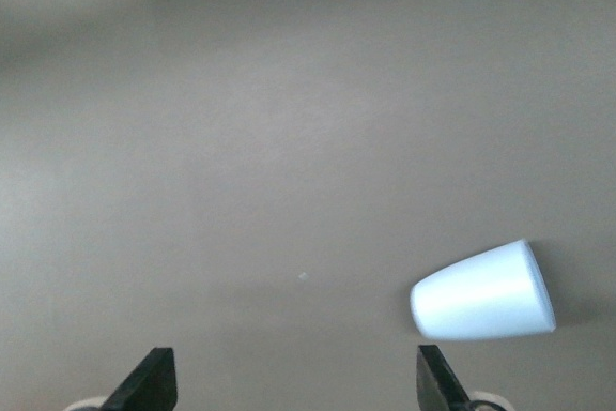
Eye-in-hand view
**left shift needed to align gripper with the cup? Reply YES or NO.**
NO

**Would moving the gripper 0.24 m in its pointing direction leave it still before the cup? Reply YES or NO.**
NO

